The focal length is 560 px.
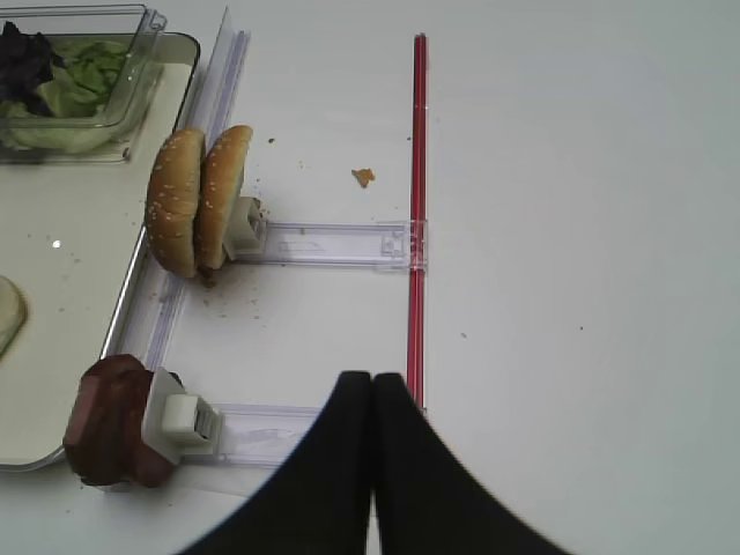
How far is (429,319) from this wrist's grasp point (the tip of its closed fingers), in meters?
0.237

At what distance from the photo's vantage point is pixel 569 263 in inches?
14.80

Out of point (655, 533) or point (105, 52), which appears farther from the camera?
point (105, 52)

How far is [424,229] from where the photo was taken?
392mm

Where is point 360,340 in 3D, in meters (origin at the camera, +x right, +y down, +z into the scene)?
(-0.008, 0.050, 0.352)

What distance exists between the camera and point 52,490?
0.317 metres

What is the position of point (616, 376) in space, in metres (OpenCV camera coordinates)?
(0.143, 0.068, 0.334)

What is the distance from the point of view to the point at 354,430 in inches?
3.52

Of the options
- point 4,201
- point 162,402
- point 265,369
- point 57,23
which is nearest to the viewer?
point 162,402

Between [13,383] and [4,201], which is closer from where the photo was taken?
[13,383]

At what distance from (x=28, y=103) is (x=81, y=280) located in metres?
0.152

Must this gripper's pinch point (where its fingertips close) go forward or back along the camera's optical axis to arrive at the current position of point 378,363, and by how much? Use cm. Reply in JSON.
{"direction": "forward", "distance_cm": 22.2}

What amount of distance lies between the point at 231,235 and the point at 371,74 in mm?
208

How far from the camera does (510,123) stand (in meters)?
0.444

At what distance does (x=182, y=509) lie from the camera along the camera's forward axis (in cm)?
30.8

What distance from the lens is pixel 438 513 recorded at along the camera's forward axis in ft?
0.222

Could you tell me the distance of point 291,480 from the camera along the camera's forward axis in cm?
7.6

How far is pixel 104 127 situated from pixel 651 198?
39.7cm

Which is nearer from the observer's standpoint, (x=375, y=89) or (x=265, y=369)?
(x=265, y=369)

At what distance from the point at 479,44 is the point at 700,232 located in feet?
0.779

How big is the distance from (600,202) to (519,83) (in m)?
0.129

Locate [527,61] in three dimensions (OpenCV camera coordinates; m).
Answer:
(0.131, -0.168, 0.480)

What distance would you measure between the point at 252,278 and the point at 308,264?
0.125 feet

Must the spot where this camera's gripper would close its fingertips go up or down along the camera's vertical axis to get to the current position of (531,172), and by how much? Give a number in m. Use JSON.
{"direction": "up", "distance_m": 0.090}

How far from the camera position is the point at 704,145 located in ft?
1.401

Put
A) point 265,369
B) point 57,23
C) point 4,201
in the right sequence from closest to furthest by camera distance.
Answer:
point 265,369 < point 4,201 < point 57,23

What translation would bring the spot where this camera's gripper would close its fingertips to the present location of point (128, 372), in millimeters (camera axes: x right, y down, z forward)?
(-122, 31, 162)
